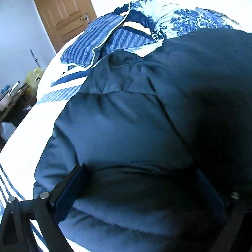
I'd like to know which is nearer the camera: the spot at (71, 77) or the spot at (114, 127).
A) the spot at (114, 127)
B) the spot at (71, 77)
A) the spot at (114, 127)
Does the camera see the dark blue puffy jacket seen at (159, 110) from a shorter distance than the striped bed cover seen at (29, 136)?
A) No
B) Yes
B) Yes
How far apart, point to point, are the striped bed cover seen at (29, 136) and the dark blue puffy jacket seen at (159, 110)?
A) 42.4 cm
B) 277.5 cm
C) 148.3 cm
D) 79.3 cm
A) 42.4 cm
